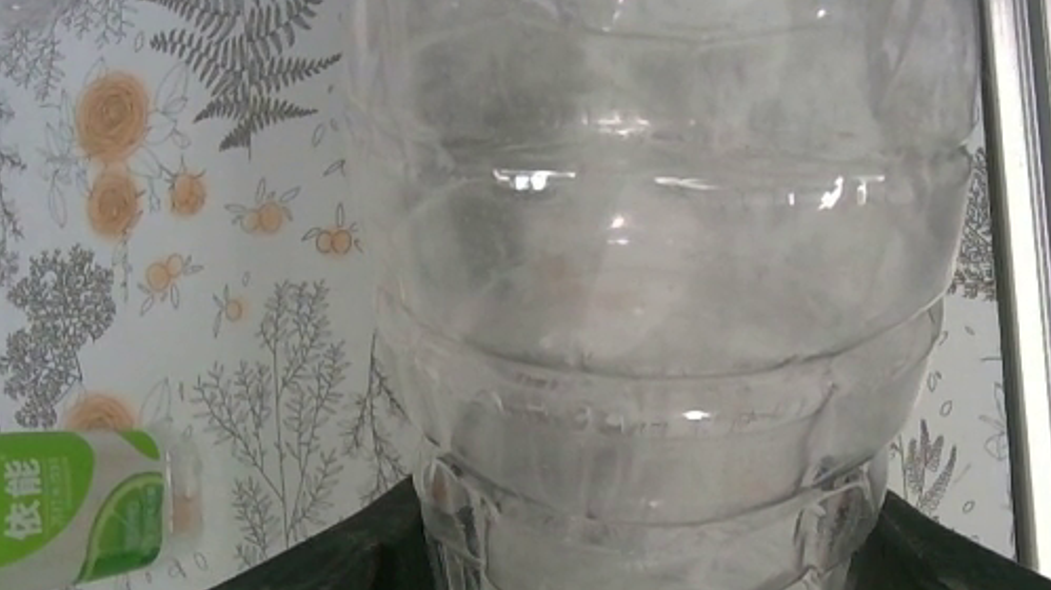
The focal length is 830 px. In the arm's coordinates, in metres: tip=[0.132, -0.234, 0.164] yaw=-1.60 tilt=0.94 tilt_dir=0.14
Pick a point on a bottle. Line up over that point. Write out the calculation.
Bottle: at (74, 506)
Spot straight below the gripper: (750, 439)
Offset right in the picture ≈ -0.228 m
Offset up in the picture ≈ -0.024 m
Picture right, in the arm's axes = (cos(yaw), sin(yaw)) = (cos(-1.60), sin(-1.60)) = (-0.029, -1.000)
Picture up, in the arm's axes = (-sin(yaw), cos(yaw)) = (1.000, -0.029)
Move = offset right · picture right + offset up · picture up = -0.228 · (-0.029, -1.000) + (-0.024) · (1.000, -0.029) = (-0.017, 0.229) m
New position = tip + move = (0.132, -0.234) + (-0.017, 0.229) = (0.115, -0.005) m
Length of the move = √((-0.017)² + 0.229²) = 0.230 m
Lined up before moving (within 0.02 m)? 0.230 ≥ 0.02, so no
